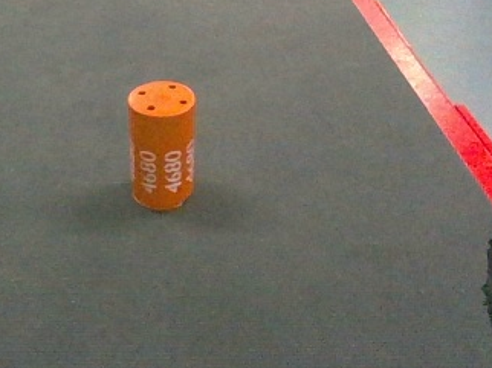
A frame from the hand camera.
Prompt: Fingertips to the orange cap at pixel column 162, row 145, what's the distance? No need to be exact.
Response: Distance is 30 cm.

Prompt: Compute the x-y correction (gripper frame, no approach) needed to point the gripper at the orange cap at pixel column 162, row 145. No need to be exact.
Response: Go 2 cm to the left and 15 cm down.

